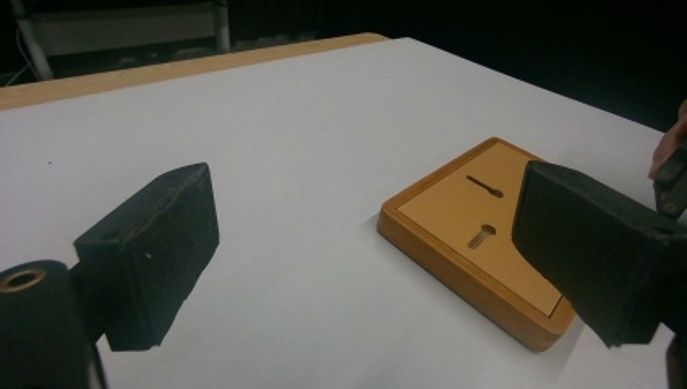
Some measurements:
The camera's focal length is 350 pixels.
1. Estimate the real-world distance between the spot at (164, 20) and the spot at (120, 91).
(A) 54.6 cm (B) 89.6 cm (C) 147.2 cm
C
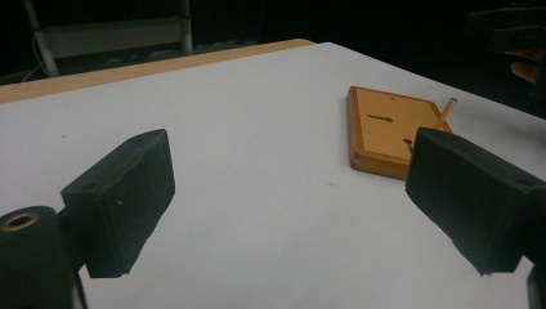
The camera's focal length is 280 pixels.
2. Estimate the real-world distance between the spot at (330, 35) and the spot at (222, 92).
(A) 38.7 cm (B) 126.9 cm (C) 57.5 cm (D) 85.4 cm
D
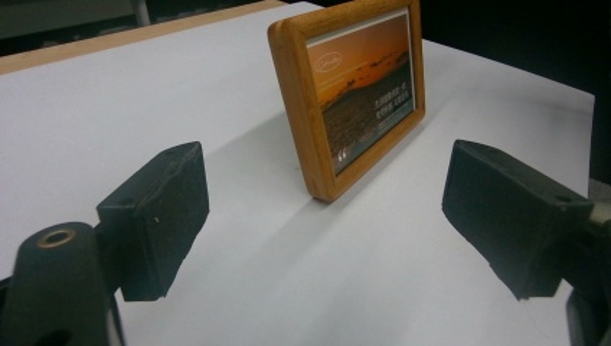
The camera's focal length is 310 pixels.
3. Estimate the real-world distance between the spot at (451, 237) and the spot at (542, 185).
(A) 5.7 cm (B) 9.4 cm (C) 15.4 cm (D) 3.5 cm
C
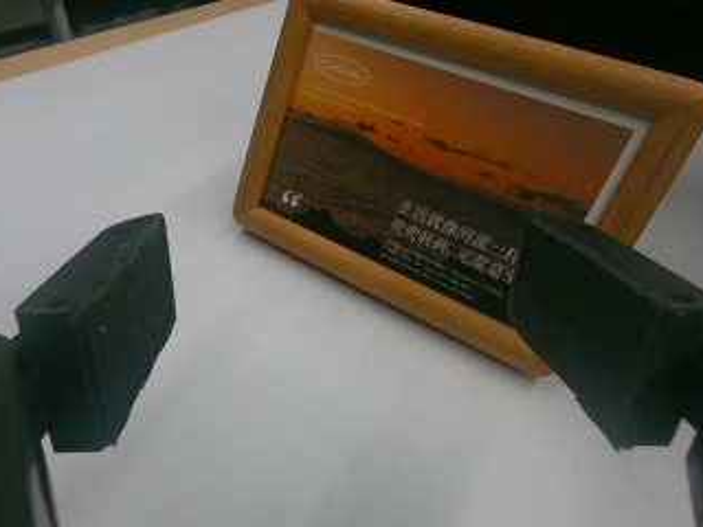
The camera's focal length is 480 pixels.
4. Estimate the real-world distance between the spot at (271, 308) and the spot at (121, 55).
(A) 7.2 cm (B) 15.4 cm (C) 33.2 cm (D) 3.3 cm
C
